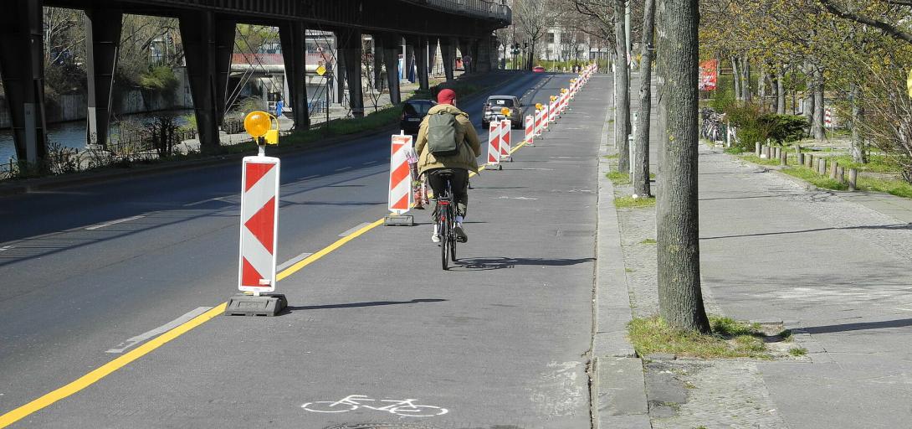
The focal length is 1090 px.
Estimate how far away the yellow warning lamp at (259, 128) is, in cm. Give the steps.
Edges: (243, 126), (279, 126)
Actual span: about 28.2 cm
Apparent span = 279 - 243 = 36 px
Distance = focal length * actual span / apparent span = 1090 * 28.2 / 36 = 853.8 cm
